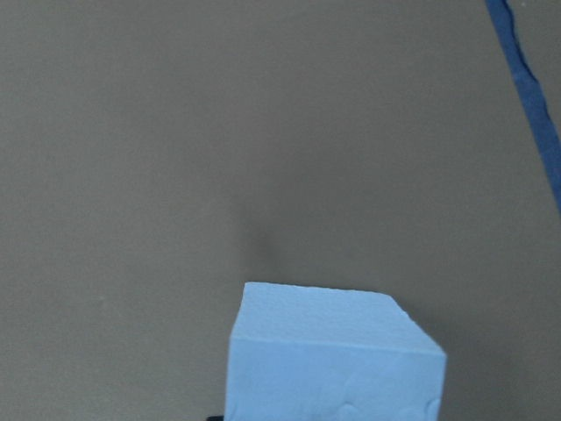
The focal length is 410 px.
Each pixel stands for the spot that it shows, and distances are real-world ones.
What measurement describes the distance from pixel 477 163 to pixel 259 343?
12.5 centimetres

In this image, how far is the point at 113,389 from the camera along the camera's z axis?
177 mm

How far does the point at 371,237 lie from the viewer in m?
0.177

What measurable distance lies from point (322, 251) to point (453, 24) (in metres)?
0.111

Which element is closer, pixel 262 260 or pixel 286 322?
pixel 286 322

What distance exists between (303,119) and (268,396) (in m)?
0.109

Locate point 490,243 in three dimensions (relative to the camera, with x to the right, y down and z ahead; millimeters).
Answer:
(92, 14, 179)

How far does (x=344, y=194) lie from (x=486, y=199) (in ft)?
0.205

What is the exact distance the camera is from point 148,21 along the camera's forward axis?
0.167 metres

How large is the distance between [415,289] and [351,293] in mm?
30

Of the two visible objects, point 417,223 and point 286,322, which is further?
point 417,223

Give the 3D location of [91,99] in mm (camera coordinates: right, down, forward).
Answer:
(-78, -47, 169)

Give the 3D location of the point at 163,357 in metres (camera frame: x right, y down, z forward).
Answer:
(-0.051, 0.063, 0.177)

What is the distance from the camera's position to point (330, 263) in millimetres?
177

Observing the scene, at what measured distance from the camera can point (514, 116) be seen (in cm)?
17.5

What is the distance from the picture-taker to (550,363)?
0.603ft

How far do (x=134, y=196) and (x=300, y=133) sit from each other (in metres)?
0.075

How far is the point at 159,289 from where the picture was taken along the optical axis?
6.90 inches

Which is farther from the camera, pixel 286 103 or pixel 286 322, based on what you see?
pixel 286 103

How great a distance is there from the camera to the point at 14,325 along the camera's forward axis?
0.570ft

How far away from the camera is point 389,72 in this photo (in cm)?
17.2
